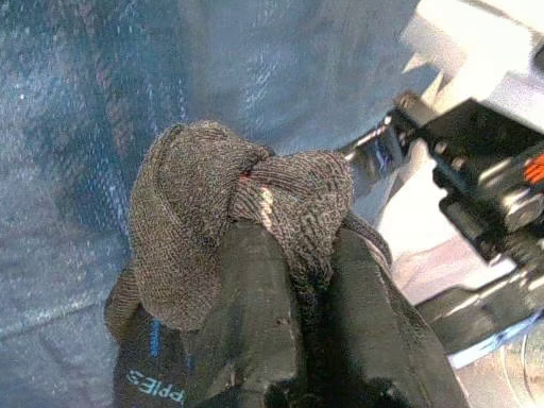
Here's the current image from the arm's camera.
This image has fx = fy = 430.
Which sits in front relative to the camera, the dark sock at column 223, row 198 or the surface at column 115, row 159? dark sock at column 223, row 198
Need the farther of the surface at column 226, row 155 and the surface at column 77, row 284 from the camera. surface at column 77, row 284
How do the surface at column 160, row 315 and the surface at column 498, row 375 compare, which is closer to the camera? surface at column 160, row 315
